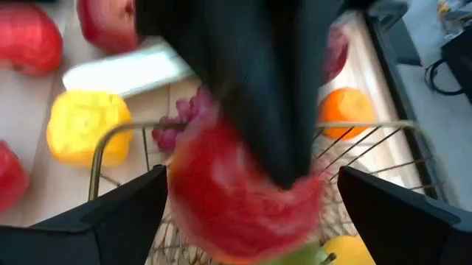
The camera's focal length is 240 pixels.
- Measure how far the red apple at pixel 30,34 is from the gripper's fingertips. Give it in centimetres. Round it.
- Around 28 cm
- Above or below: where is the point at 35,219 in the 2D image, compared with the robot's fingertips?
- Below
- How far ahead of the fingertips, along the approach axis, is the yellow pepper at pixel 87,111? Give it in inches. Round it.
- Around 4 in
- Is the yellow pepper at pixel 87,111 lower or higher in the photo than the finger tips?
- Higher
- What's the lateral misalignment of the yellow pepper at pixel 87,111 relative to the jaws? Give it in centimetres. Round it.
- Left: 14 cm
